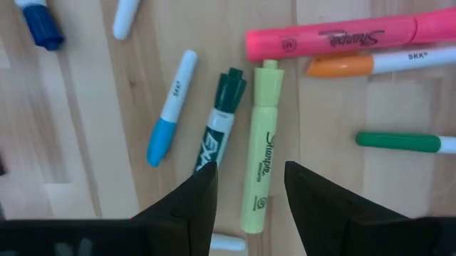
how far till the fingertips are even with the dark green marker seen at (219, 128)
~4.9 cm
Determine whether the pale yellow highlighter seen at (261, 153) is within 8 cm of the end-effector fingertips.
yes
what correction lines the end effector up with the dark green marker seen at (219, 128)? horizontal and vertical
left: 1.7 cm, then up: 0.2 cm
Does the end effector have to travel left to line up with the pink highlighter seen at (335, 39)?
no
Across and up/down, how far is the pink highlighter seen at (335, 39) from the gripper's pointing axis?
right: 5.1 cm, then up: 5.8 cm
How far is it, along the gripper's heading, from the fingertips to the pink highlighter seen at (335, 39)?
~4.7 cm
